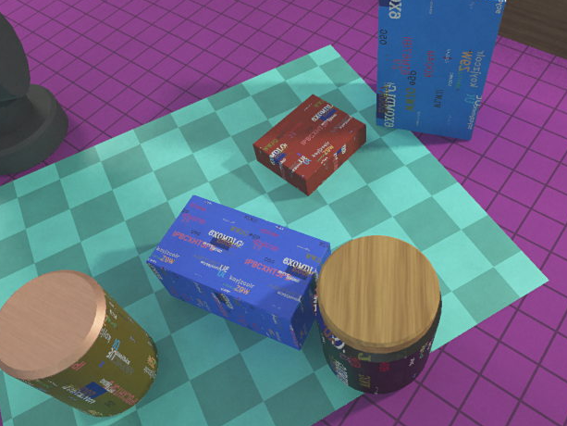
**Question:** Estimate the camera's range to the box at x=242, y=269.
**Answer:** Maybe 15.4 inches.

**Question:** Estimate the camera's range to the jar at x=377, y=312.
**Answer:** Maybe 12.4 inches.

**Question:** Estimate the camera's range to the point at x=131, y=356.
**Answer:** Maybe 14.7 inches.

